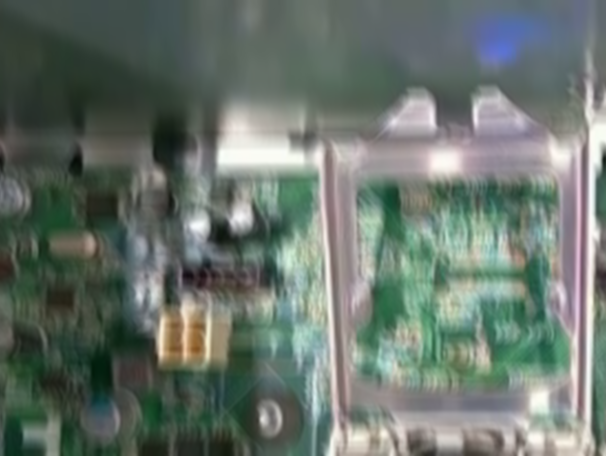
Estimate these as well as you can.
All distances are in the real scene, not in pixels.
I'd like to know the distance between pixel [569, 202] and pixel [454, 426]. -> ~1.9 in
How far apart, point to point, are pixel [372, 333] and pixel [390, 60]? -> ~2.3 in
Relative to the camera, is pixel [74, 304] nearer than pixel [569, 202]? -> no
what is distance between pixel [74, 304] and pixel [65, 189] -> ~0.9 in
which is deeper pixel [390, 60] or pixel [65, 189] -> pixel [65, 189]
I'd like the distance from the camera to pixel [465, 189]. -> ~6.8 in
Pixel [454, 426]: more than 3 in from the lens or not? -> yes
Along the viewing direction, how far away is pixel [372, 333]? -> ~6.8 in
